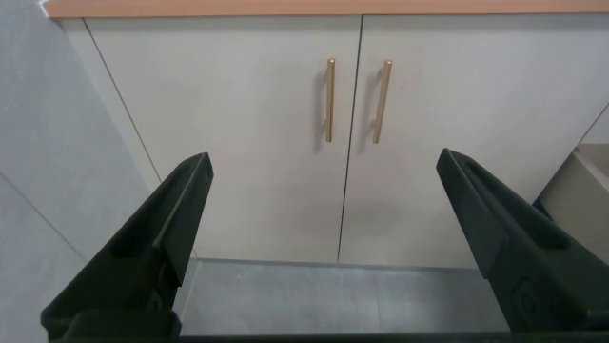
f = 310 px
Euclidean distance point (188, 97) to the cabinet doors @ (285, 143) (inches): 7
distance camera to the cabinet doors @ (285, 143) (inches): 21
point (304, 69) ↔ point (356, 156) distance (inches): 7
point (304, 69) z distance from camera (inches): 17
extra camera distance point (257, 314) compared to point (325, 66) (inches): 16
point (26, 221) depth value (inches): 15
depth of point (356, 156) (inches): 22
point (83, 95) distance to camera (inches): 18
